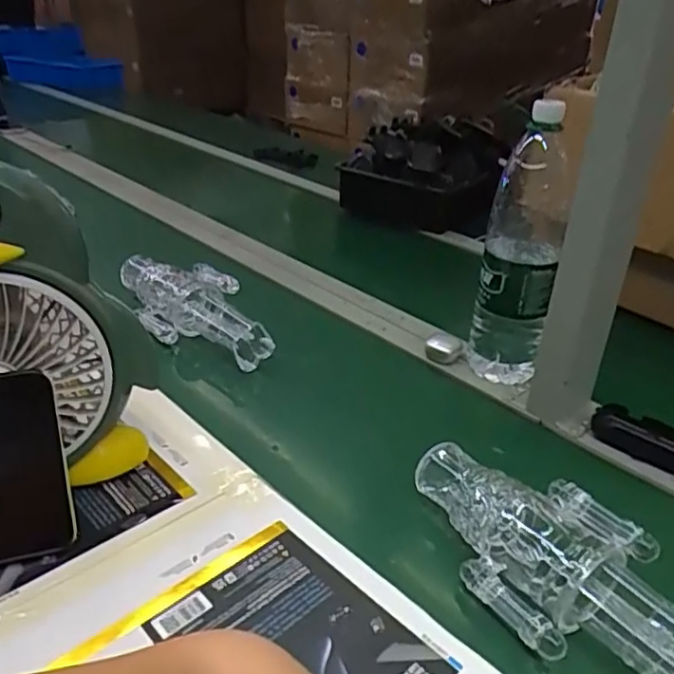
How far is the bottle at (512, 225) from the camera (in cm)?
74.2
